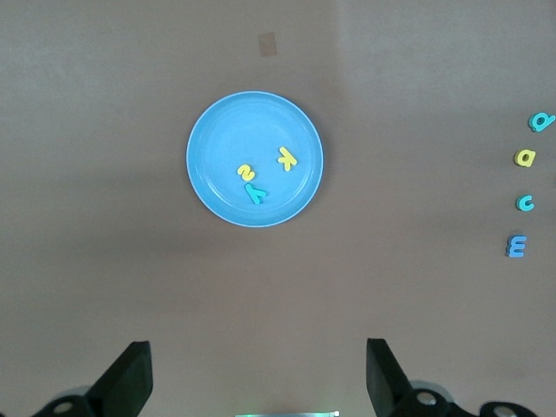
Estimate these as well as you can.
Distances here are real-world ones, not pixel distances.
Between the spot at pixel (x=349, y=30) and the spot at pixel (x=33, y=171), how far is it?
51.4 centimetres
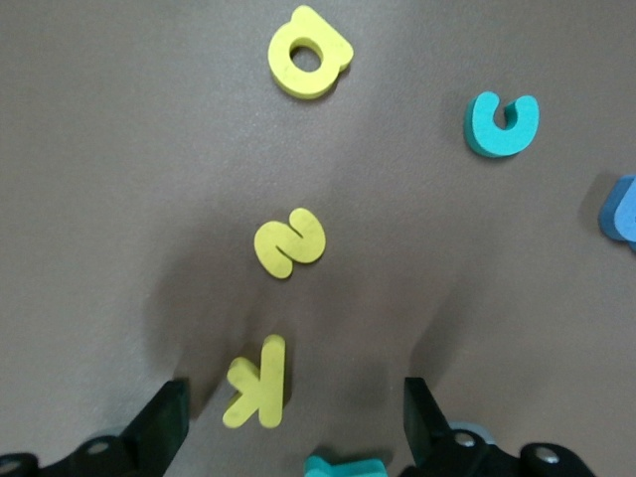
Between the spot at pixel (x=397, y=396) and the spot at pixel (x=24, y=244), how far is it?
15.0 centimetres
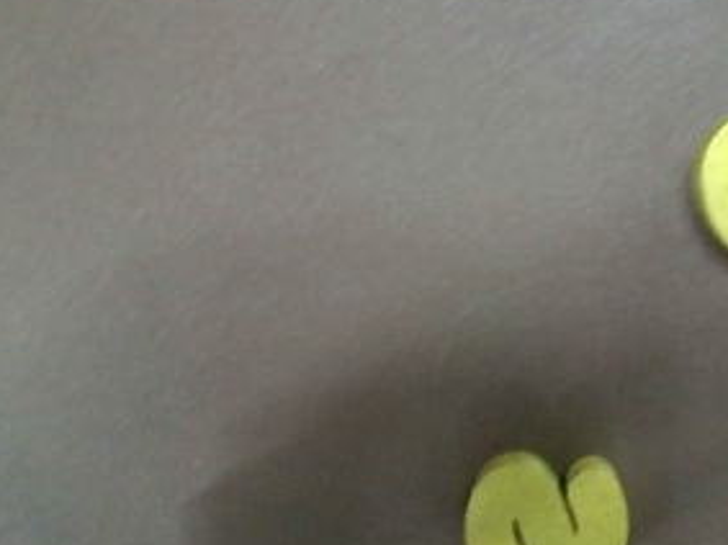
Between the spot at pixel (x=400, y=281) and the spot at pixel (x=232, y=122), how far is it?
3.7 centimetres
